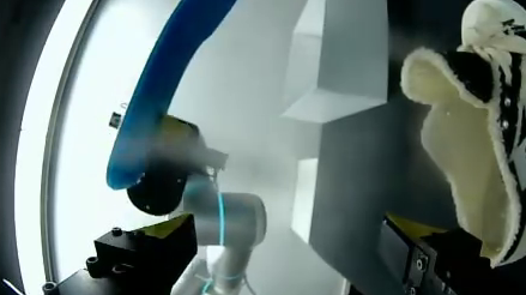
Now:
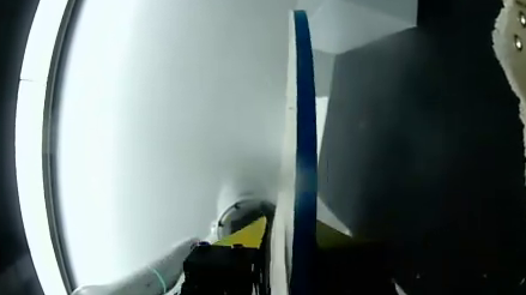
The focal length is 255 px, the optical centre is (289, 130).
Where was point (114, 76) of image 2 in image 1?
[111, 135]
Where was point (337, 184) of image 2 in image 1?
[328, 237]
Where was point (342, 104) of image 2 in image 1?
[328, 166]
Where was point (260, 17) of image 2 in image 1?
[250, 83]
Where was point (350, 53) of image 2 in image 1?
[333, 123]
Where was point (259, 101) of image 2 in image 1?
[251, 164]
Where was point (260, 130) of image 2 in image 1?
[253, 191]
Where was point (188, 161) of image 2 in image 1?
hidden
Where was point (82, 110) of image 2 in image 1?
[79, 165]
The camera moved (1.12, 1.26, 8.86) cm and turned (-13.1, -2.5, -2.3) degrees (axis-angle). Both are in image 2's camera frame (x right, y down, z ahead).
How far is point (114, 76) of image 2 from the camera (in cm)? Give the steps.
Match in image 1: (111, 135)
Lens distortion: too large to triangulate
Depth by eye ≈ 140.5 cm
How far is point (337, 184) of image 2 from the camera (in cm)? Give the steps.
Match in image 1: (328, 237)
Lens distortion: too large to triangulate
Depth by eye ≈ 56.4 cm
